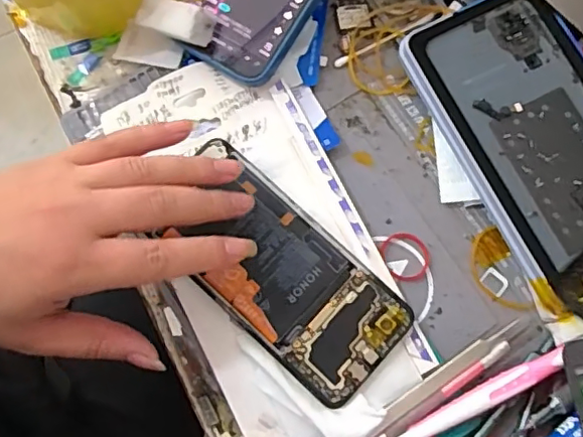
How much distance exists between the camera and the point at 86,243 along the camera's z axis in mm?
258

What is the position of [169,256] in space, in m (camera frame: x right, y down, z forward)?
(-0.059, 0.018, 0.272)

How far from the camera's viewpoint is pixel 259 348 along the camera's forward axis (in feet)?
1.078

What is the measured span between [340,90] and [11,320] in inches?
9.38

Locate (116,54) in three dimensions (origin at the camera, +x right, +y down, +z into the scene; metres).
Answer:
(-0.116, -0.108, 0.374)

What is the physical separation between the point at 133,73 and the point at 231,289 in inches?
6.26

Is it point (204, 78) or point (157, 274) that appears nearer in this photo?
point (157, 274)

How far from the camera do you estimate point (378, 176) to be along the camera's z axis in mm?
366

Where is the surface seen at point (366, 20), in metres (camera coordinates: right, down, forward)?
(0.049, -0.132, 0.380)

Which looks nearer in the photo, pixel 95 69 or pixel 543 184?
pixel 543 184

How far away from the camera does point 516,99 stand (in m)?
0.353

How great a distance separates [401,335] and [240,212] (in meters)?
0.117

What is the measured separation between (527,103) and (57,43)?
12.11 inches

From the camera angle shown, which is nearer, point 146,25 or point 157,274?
point 157,274

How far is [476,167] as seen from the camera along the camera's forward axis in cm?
35.4

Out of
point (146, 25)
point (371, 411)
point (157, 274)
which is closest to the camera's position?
point (157, 274)

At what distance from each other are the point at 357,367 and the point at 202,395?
3.69 inches

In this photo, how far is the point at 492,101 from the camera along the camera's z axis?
35.2cm

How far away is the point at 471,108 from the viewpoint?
1.157 feet

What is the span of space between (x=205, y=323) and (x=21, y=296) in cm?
11.2

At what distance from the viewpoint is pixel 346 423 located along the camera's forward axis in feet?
1.052

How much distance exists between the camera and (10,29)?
1171 millimetres

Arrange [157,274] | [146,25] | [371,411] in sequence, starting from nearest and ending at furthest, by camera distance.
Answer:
[157,274] < [371,411] < [146,25]
